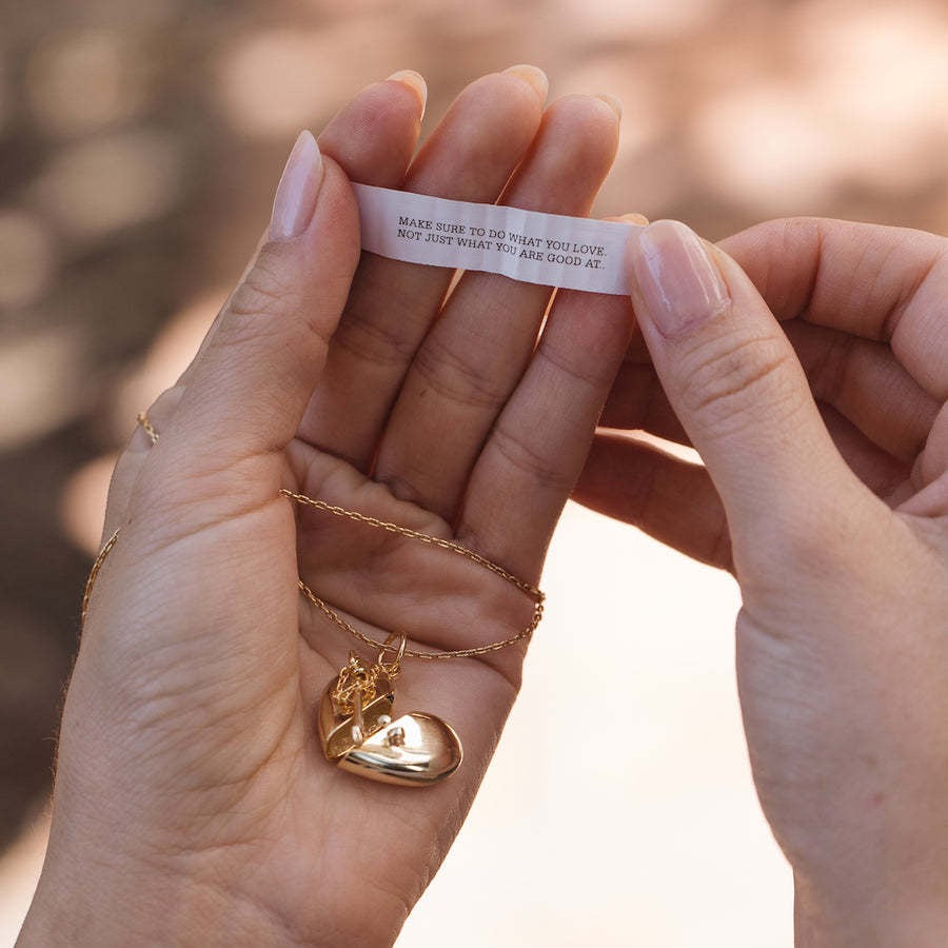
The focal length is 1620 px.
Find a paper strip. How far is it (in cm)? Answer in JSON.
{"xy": [495, 239], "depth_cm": 27.3}
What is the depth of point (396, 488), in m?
0.297
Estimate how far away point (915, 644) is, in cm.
23.6
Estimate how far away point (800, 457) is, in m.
0.238
